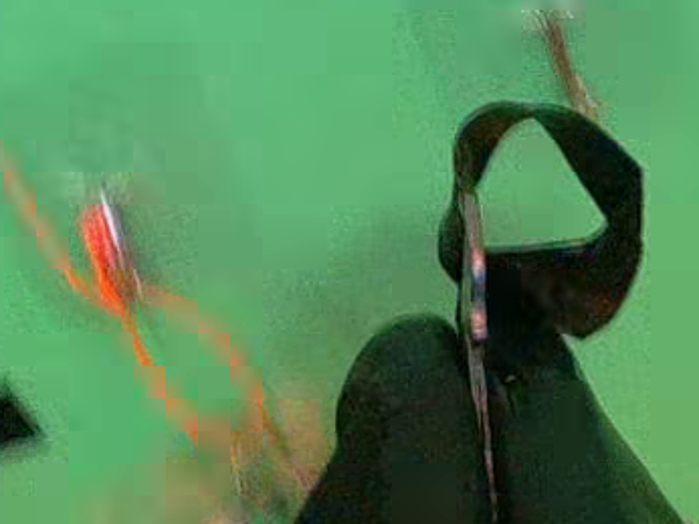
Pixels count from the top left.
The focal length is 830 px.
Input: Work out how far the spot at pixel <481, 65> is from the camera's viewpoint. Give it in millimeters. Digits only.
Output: 175
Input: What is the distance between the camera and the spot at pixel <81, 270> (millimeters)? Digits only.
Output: 192
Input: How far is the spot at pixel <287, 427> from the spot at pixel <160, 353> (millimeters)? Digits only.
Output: 36
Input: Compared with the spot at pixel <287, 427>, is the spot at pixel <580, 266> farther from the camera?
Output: no
